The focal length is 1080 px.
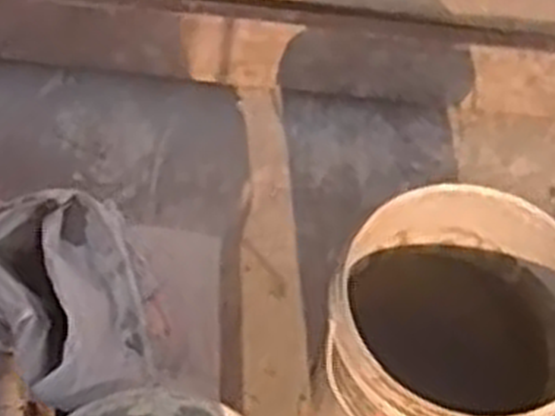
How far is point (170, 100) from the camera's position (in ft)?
5.815

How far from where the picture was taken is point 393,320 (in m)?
1.442

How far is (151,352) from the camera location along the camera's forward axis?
1.322m

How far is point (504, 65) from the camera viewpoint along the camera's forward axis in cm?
178.2

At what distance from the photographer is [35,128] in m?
1.725

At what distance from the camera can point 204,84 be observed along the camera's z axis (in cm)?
177.7

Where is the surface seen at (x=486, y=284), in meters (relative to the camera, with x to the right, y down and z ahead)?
(0.266, 0.099, 1.425)

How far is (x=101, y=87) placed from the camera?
176.8 cm

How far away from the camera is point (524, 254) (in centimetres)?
137.3

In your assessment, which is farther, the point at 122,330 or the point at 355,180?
the point at 355,180

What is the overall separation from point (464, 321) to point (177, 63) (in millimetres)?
629

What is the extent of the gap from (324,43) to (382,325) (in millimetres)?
529

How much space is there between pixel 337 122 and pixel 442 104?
173mm

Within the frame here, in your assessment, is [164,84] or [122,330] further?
[164,84]

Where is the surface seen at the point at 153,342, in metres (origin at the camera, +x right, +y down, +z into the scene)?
(-0.158, 0.170, 1.365)

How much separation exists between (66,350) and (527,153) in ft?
2.976

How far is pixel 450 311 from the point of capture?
4.693ft

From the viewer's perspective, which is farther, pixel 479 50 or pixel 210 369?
pixel 479 50

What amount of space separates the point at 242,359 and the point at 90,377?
0.366 metres

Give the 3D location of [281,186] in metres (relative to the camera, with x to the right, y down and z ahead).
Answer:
(0.006, -0.034, 1.752)

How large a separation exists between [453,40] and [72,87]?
2.032 feet
